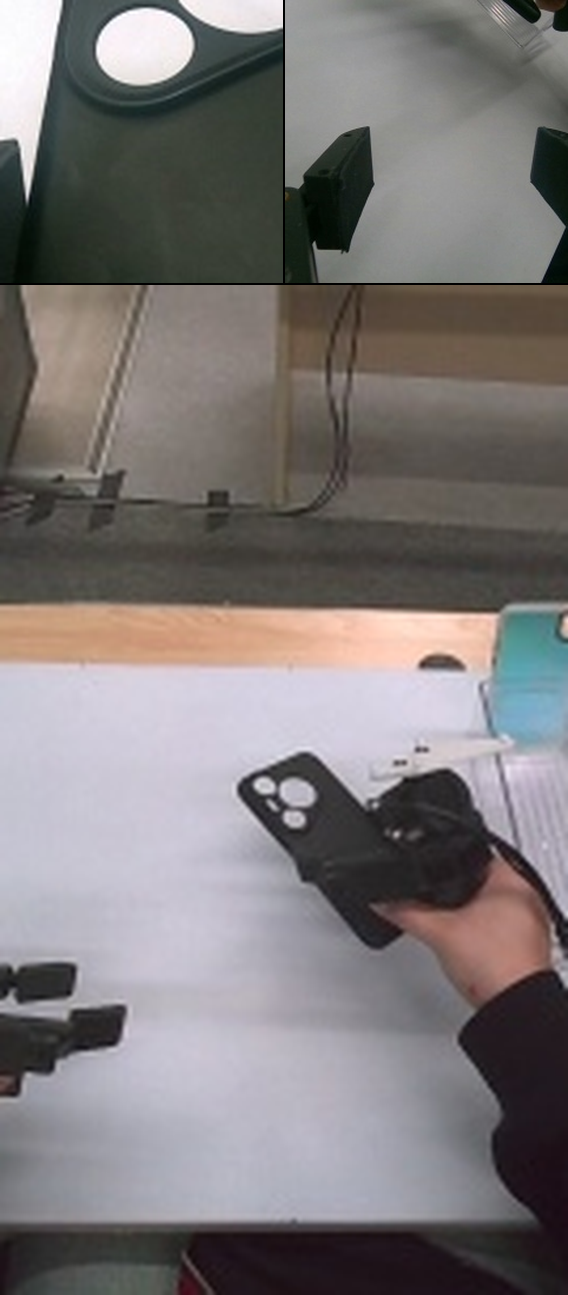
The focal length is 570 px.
At what distance from the camera does the case at <248, 232> appear? A rough figure will do.
Answer:
3 inches.
Estimate the camera's range to pixel <190, 201>. A rough figure will do.
Answer:
4 inches.
Does pixel <157, 271> or pixel <14, 55> sit farther from the camera?
Answer:
Pixel <14, 55>.
Report the depth value at pixel <167, 206>. A rough figure will do.
Answer:
4 inches.
From pixel <76, 118>, how far is pixel <190, 201>? A rough figure will do.
Answer:
1 inch.
